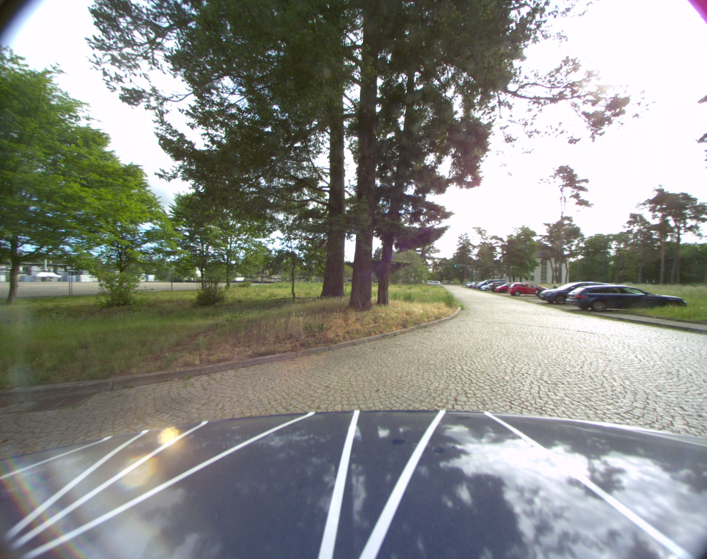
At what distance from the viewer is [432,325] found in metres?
9.46

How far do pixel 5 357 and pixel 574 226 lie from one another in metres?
82.8

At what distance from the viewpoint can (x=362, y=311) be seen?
8.93 metres

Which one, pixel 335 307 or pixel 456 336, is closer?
pixel 456 336

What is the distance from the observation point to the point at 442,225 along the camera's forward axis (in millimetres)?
10628

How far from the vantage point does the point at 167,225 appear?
19017mm

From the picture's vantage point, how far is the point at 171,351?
5.46 meters

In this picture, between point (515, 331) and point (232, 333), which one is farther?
point (515, 331)

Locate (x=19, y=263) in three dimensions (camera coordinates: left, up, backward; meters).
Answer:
(14.80, 0.69, -11.47)

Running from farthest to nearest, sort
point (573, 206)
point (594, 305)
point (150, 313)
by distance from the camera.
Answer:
point (573, 206) → point (594, 305) → point (150, 313)

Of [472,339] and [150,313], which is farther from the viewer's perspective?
[150,313]

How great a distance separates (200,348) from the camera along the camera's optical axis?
5189mm

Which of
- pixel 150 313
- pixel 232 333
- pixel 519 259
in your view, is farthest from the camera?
pixel 519 259

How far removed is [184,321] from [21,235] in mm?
9723

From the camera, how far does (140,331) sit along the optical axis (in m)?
6.85

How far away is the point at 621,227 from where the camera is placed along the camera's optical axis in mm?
72943

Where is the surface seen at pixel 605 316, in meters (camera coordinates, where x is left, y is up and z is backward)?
(-12.63, -1.88, -12.46)

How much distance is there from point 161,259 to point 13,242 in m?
8.54

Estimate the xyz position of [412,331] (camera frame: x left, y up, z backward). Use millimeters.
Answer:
(-1941, -1708, -8204)

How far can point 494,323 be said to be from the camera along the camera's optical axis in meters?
10.2

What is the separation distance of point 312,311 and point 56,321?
7.24m

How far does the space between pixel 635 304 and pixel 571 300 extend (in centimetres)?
254

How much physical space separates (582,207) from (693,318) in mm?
42448
